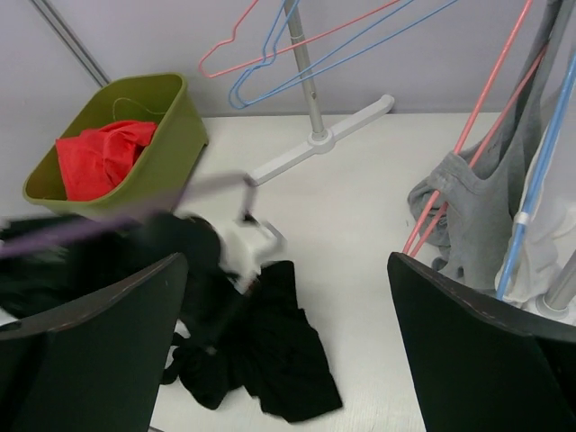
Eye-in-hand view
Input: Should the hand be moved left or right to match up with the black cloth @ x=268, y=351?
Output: left
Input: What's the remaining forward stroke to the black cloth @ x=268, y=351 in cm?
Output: 8.9
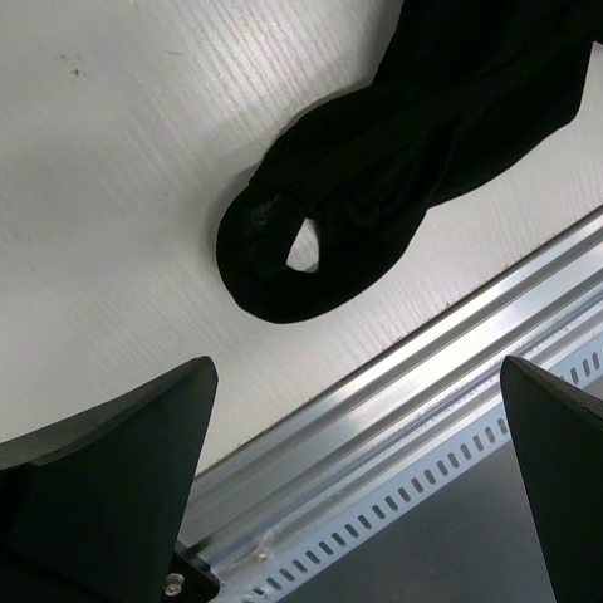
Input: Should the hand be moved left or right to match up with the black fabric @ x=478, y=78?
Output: right
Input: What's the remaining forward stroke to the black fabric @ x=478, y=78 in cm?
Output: 11.9
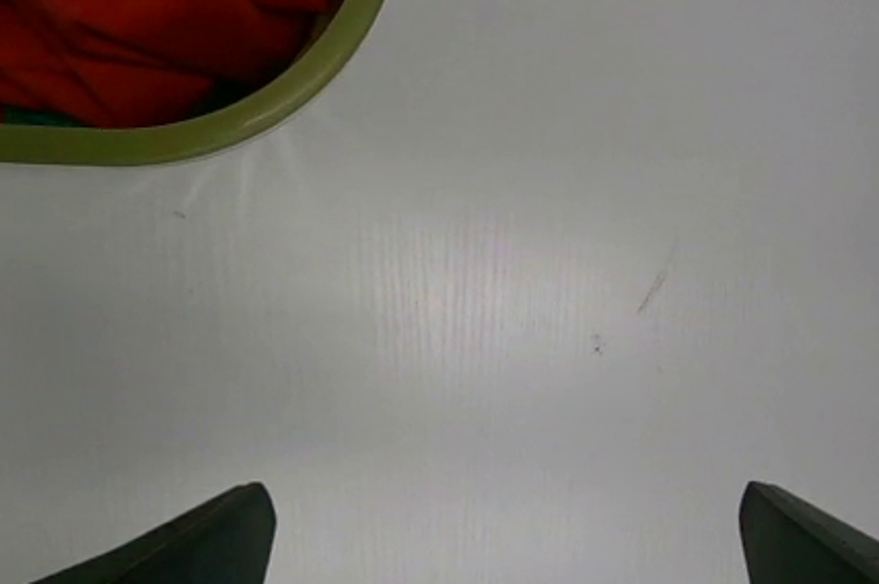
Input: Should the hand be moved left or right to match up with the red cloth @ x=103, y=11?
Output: left
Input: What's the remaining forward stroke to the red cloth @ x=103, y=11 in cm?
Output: 14.7
